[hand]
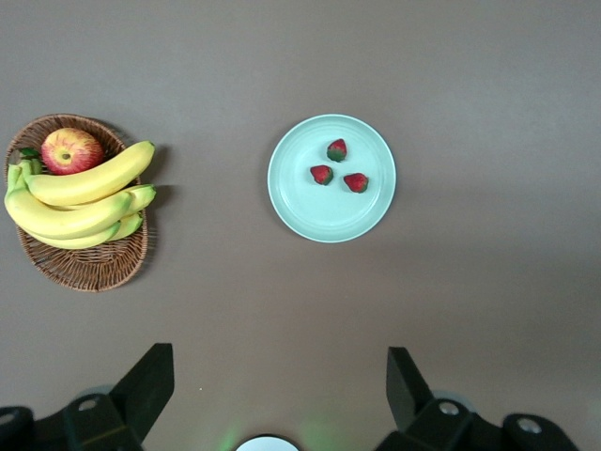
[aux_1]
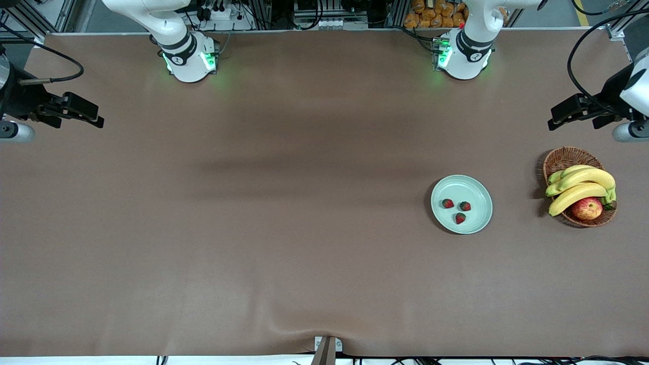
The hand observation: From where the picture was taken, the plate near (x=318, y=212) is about 59 cm away.
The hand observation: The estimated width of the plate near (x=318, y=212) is 20 cm.
